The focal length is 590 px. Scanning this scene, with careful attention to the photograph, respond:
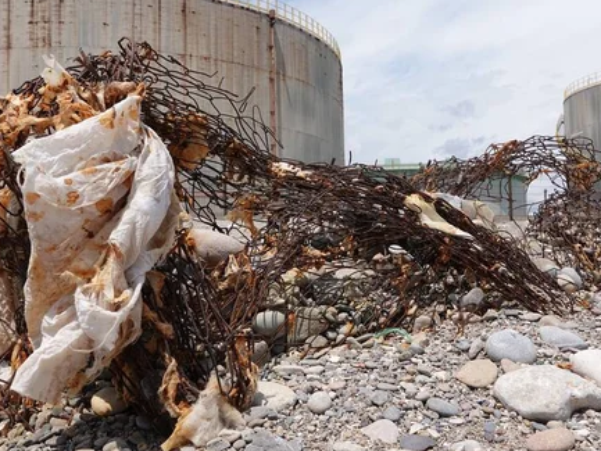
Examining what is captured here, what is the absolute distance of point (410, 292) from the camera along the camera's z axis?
3770mm

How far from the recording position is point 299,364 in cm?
309

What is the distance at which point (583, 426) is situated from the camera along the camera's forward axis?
221cm

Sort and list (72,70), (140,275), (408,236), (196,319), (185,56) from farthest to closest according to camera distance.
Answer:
(185,56) > (408,236) > (72,70) > (196,319) > (140,275)

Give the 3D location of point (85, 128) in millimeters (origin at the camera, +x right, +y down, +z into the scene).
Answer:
(-842, -381, 2326)

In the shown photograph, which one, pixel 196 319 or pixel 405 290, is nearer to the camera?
pixel 196 319

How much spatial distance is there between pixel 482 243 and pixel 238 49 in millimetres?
10814

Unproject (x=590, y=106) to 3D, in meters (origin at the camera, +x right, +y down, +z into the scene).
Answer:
(11.53, -4.75, 23.06)

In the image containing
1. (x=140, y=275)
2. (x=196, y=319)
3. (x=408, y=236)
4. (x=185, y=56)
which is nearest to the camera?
(x=140, y=275)

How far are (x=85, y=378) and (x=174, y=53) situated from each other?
11.6m

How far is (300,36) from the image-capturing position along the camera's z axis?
14.9 m

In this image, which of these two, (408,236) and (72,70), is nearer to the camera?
(72,70)

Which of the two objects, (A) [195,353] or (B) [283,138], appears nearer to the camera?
(A) [195,353]

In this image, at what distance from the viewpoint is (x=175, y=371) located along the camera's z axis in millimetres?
2413

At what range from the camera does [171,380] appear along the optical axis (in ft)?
7.83

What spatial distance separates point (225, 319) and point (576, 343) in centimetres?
176

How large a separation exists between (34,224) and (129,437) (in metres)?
0.94

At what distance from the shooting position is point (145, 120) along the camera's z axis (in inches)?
116

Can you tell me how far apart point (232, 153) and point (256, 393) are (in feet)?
4.97

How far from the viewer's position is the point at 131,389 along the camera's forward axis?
258 cm

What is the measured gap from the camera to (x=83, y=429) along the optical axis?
2.54 m

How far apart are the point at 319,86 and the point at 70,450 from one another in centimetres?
1391

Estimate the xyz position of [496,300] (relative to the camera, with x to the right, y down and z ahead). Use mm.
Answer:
(1234, 472, 3679)
